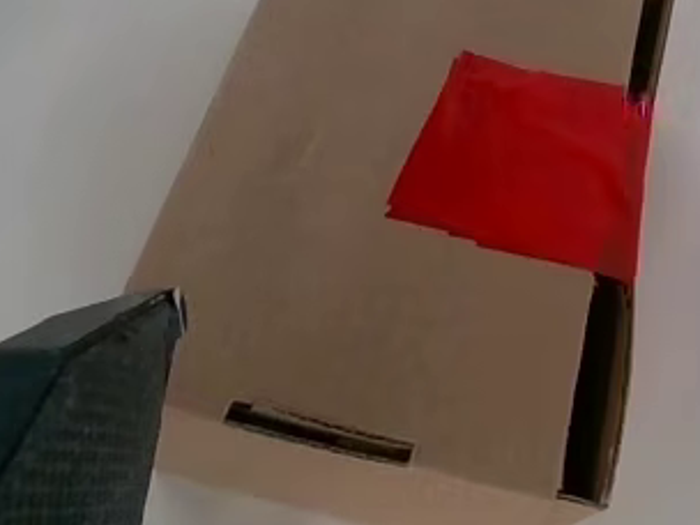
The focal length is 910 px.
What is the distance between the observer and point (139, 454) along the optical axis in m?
0.093

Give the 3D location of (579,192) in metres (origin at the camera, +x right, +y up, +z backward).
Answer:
(0.042, 0.013, -0.165)

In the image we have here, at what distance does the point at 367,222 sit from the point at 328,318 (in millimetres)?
20

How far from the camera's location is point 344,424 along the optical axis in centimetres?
14.4

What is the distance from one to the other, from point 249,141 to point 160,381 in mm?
80

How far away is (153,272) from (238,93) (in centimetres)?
4.1

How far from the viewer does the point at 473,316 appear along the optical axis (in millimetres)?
152

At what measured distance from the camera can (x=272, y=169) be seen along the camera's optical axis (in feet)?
0.553

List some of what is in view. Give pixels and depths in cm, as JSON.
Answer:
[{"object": "tape", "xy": [523, 169], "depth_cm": 16.8}]

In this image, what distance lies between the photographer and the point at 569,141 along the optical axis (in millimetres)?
171

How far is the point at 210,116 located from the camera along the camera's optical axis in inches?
6.91

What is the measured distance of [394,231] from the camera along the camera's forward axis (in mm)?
161

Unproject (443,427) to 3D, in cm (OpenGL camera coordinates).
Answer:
(1.5, -2.6, -14.3)

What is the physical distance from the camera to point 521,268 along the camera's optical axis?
6.17 inches

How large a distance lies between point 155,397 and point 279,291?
0.189 feet
